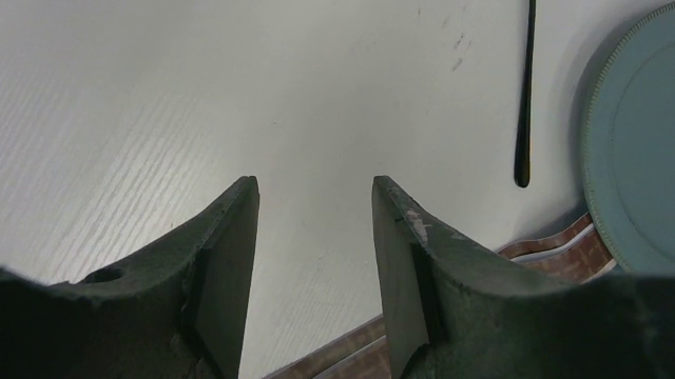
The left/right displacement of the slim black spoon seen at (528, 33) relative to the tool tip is fifteen centimetres right.
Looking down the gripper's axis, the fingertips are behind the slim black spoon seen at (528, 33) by seventeen centimetres.
